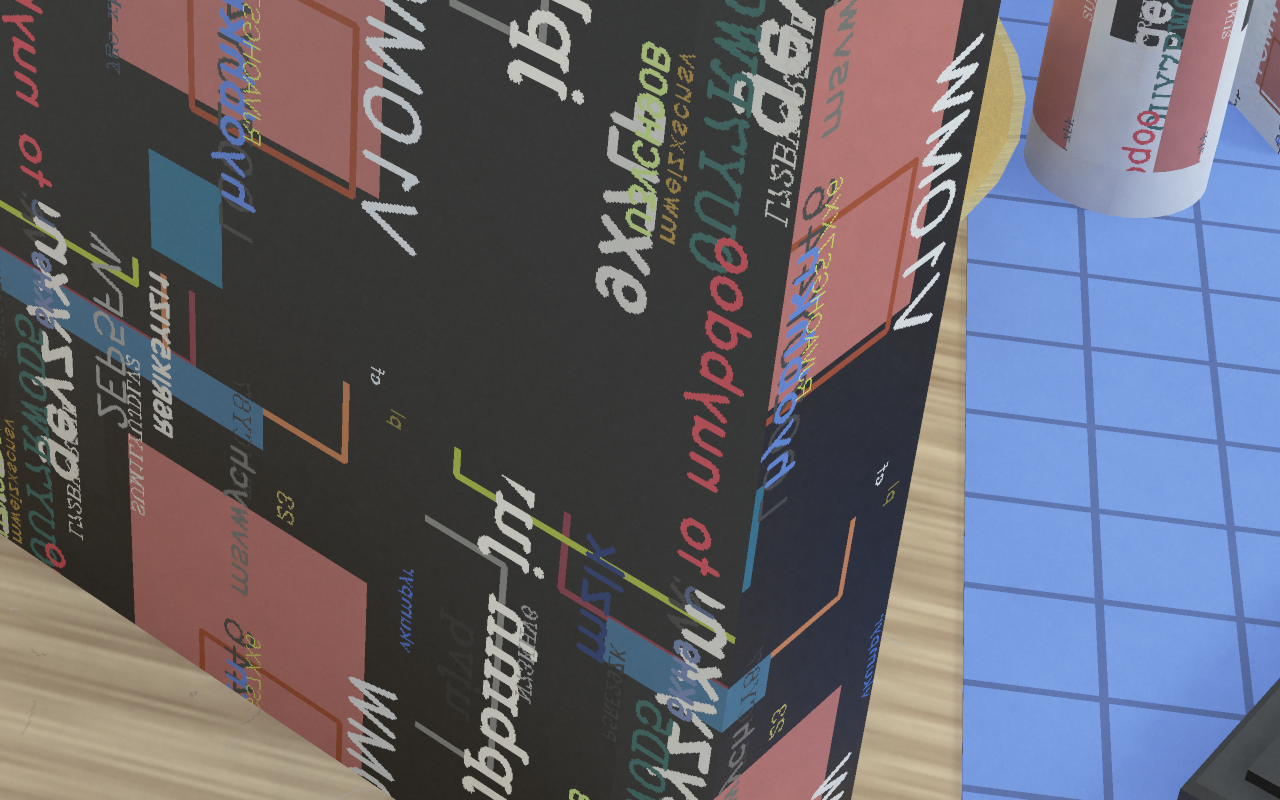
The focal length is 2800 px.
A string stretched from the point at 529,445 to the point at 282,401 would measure 6.4 cm.
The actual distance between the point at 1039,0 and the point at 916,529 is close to 25.6 cm.
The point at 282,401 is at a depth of 53.4 cm.
